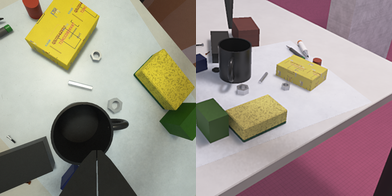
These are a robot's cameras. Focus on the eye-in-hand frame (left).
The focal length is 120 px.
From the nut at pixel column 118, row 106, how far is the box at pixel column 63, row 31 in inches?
6.5 inches.
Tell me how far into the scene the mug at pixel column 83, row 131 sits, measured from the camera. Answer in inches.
9.2 inches.
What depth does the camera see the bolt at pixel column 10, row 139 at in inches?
8.2 inches.
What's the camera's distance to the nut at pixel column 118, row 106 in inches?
9.7 inches.
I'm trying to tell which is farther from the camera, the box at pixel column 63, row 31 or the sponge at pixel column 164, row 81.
The sponge.
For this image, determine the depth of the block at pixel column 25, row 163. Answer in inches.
7.4 inches.
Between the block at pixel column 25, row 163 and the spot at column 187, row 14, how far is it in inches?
25.2 inches.
